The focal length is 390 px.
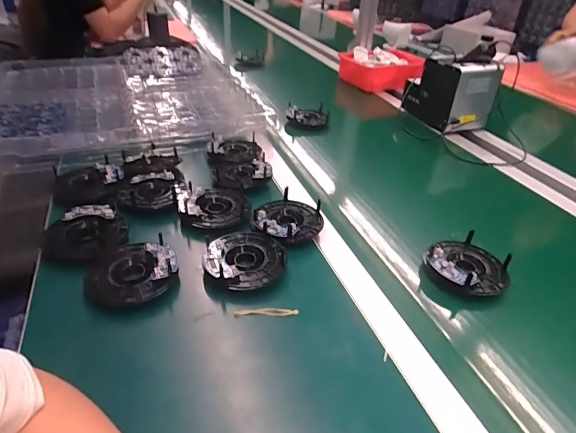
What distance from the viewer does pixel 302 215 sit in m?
0.578

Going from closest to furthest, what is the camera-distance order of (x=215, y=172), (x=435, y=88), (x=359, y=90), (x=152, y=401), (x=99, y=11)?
(x=152, y=401) < (x=215, y=172) < (x=435, y=88) < (x=359, y=90) < (x=99, y=11)

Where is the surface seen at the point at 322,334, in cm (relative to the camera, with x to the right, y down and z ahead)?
(3.6, 12.5, 41.7)

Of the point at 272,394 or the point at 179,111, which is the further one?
the point at 179,111

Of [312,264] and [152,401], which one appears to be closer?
[152,401]

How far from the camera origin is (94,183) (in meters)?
0.614

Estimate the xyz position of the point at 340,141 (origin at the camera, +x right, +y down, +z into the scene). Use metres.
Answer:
(0.191, -0.272, 1.438)

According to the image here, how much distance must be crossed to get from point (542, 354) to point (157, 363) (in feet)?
3.107

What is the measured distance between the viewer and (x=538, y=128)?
4.560ft

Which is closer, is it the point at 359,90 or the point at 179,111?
the point at 179,111

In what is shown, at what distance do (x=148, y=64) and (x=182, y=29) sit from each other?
1035 millimetres

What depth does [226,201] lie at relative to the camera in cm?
59.6

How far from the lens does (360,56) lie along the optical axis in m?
1.268

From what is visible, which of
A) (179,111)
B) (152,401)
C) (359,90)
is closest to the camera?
(152,401)

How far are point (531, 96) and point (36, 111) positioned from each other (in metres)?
1.412

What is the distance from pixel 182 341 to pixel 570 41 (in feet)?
4.658

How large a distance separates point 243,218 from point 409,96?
667 millimetres

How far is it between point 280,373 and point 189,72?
39.45 inches

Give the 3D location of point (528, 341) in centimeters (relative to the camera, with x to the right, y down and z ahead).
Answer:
(59.1, 30.8, 96.9)

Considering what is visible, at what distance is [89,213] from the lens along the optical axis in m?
0.536

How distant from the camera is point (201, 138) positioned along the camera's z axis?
0.758 metres

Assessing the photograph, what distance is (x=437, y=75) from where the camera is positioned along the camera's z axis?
0.930 meters

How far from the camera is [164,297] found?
1.443ft
